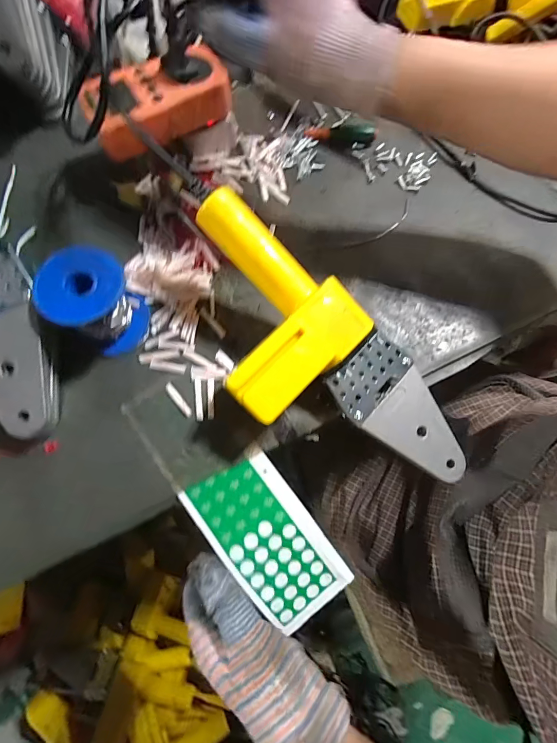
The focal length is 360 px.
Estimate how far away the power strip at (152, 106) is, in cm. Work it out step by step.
Endpoints: (85, 120), (227, 70)
Real size ≈ 13.8 cm
Size in the image = sqrt((227 - 85)^2 + (120 - 70)^2) = 151 px
Distance from the camera = focal length * real size / size in the image = 360 * 13.8 / 151 = 32.9 cm
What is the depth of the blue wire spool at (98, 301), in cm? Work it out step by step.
Endpoints: (39, 267), (148, 331)
Real size ≈ 10.0 cm
Size in the image = sqrt((148 - 39)^2 + (331 - 267)^2) = 126 px
Distance from the camera = focal length * real size / size in the image = 360 * 10.0 / 126 = 28.6 cm
